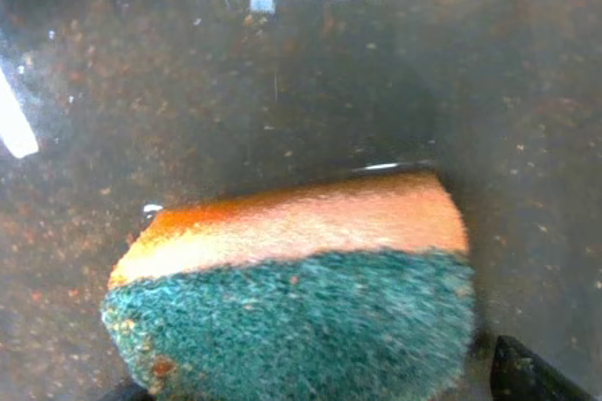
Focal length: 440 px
gripper-frame in-plane fingertip move to the sponge at pixel x=287, y=306 (m) = left: 0.008, up: 0.030
